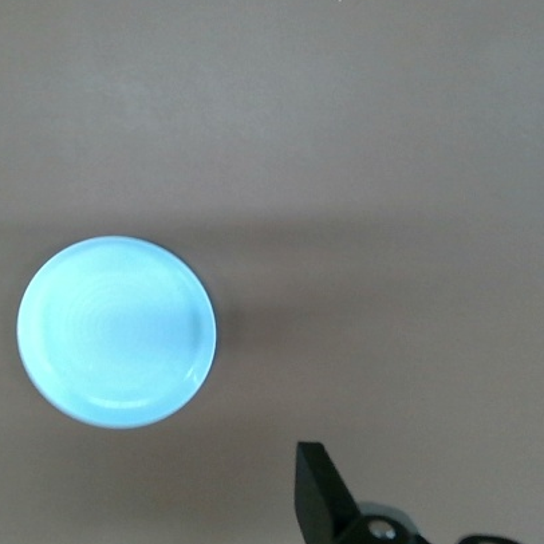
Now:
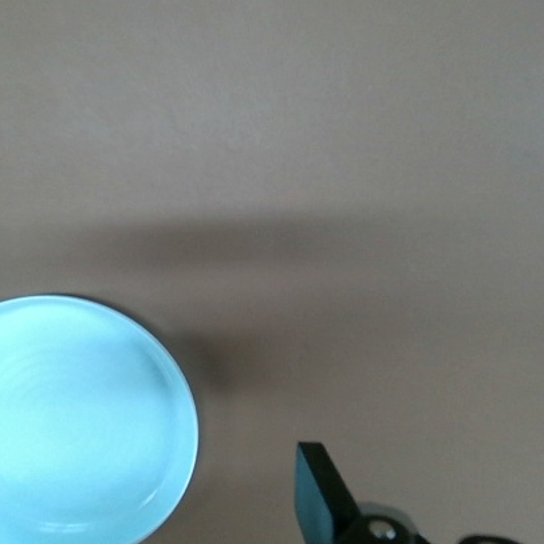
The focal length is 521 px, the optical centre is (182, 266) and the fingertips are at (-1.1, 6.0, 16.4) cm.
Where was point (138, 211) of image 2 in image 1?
[178, 180]
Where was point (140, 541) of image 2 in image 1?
[164, 417]
